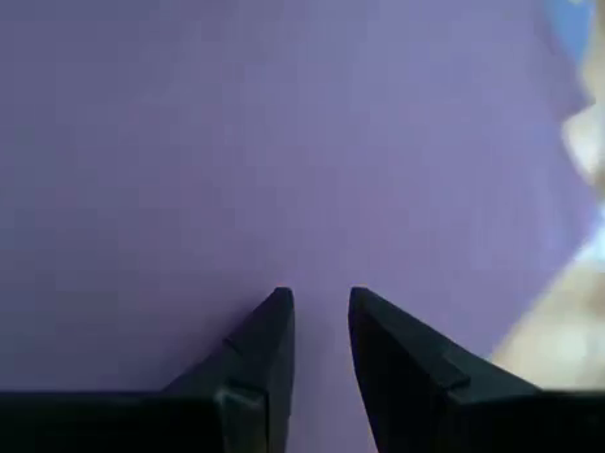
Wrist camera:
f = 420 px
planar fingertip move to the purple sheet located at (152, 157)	left 4.3 cm, then up 3.9 cm
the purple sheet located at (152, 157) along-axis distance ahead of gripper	0.7 cm
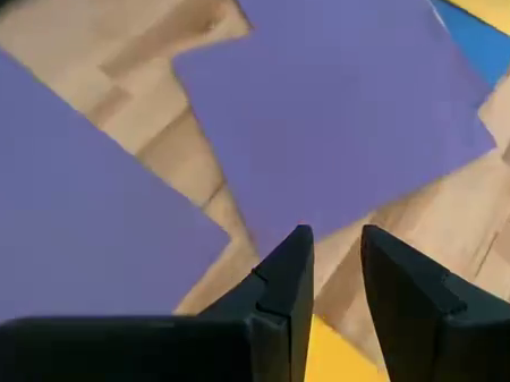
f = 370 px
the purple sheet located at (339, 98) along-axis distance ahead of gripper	32.7 cm
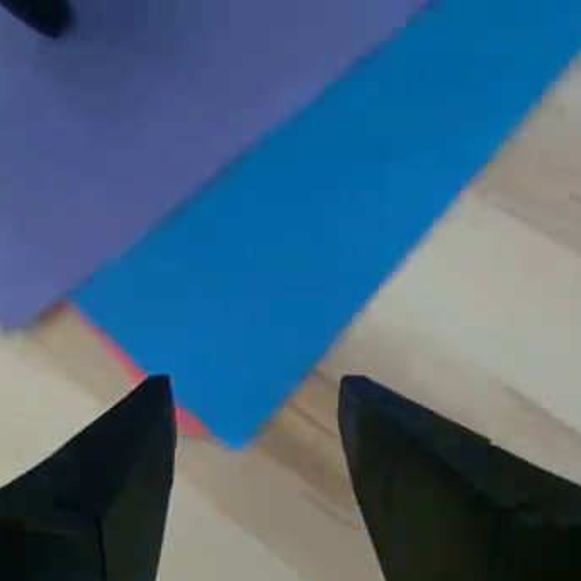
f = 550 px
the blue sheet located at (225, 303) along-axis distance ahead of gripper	8.3 cm
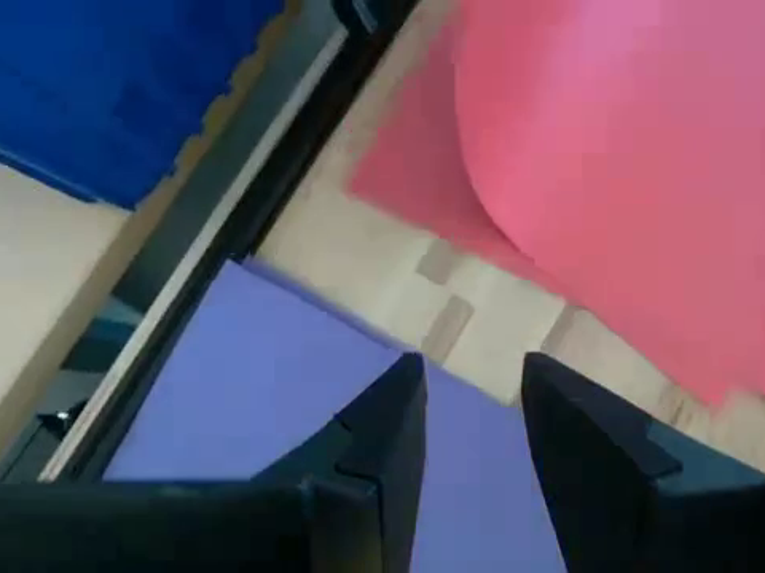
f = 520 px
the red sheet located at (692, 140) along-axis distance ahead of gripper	22.7 cm
